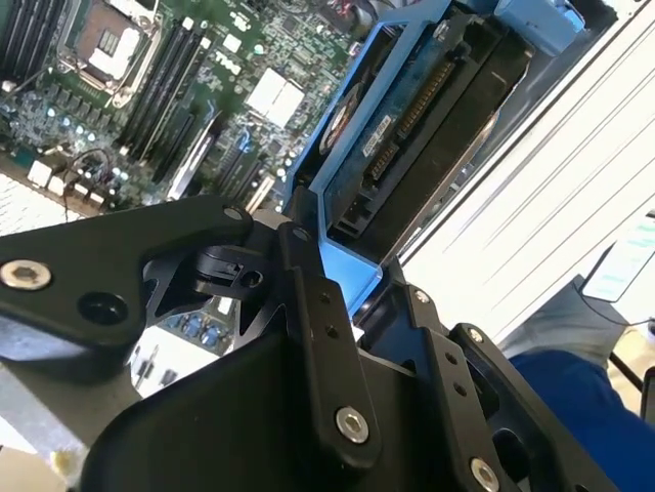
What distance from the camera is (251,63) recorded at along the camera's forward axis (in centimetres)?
39.8

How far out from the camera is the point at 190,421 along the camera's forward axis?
0.060m

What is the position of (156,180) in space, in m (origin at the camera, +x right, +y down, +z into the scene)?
(-0.188, -0.071, 0.444)

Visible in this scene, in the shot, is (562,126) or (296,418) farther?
(562,126)

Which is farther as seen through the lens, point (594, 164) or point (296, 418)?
point (594, 164)

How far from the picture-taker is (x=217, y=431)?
0.200 ft

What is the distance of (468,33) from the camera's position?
109 millimetres

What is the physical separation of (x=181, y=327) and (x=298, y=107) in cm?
24.8

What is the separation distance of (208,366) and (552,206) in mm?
527

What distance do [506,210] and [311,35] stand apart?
12.09 inches

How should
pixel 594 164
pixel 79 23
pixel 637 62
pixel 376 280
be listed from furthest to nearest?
pixel 594 164, pixel 637 62, pixel 79 23, pixel 376 280

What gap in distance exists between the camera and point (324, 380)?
0.069 m

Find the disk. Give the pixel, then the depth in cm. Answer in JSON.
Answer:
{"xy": [420, 134], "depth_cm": 11.8}

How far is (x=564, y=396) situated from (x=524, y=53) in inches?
37.33

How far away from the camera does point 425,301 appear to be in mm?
120

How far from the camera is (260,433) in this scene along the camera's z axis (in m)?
0.064

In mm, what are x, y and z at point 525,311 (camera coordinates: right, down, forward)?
(284, 94, 575)

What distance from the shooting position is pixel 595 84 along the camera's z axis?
43.3 cm
